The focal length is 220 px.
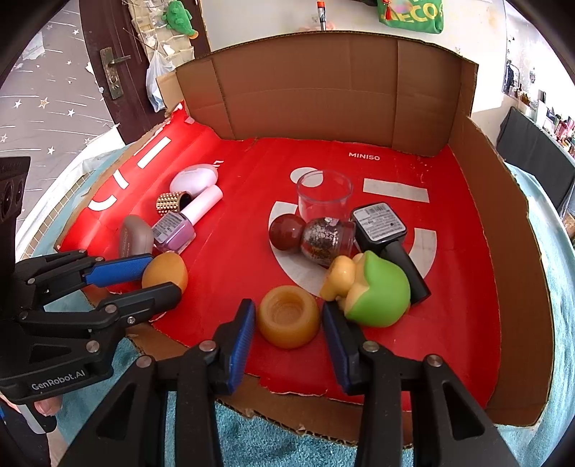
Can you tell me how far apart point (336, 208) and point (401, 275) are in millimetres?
62

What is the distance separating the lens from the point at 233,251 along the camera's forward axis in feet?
0.530

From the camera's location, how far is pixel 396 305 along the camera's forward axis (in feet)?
0.313

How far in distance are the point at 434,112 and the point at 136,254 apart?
30.6cm

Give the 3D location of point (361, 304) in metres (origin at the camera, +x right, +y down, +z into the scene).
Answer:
(0.034, 0.025, 0.095)

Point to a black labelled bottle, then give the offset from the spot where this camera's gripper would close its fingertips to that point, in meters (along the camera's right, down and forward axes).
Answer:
[381, 223], offset (0.060, -0.054, 0.006)

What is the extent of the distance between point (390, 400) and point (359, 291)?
2.14 inches

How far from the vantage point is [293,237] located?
0.460 feet

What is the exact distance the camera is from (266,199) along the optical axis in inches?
7.50

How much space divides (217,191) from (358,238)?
0.129 m

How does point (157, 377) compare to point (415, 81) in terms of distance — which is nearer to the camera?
point (157, 377)

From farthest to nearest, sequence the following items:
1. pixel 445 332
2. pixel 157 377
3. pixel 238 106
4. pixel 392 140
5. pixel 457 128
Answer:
pixel 238 106 → pixel 392 140 → pixel 457 128 → pixel 445 332 → pixel 157 377

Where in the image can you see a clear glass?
(323, 196)

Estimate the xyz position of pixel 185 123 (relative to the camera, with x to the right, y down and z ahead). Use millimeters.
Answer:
(-147, -181, 253)

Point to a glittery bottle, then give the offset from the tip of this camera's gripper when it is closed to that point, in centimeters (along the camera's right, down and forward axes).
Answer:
[327,239], offset (2.2, -4.3, 0.0)

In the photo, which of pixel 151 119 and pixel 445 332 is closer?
pixel 445 332

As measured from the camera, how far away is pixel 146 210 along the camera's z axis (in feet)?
0.658

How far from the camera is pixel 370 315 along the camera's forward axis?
0.097m

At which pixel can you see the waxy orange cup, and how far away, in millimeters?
(289, 316), 116 millimeters

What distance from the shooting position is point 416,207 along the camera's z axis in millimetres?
168

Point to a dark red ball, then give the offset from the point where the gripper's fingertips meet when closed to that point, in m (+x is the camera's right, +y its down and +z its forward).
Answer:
(286,230), offset (-0.002, -0.049, 0.012)

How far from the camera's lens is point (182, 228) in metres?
0.161
